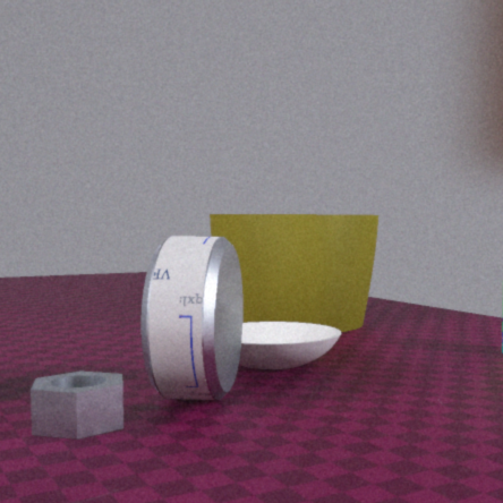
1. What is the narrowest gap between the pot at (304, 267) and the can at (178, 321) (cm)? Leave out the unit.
15.2
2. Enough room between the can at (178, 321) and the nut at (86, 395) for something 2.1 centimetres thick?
no
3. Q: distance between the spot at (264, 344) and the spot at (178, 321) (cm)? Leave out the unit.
9.7
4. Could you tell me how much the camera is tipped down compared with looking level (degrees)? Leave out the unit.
3
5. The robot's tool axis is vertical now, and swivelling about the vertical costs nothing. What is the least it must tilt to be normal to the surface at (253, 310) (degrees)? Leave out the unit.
80
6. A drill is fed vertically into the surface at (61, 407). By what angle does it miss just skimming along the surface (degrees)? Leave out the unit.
0
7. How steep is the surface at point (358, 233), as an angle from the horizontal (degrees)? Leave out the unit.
85
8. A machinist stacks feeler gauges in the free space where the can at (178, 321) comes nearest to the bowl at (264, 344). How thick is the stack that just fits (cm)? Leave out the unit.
1.1
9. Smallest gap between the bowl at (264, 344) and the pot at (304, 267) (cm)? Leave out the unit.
6.1
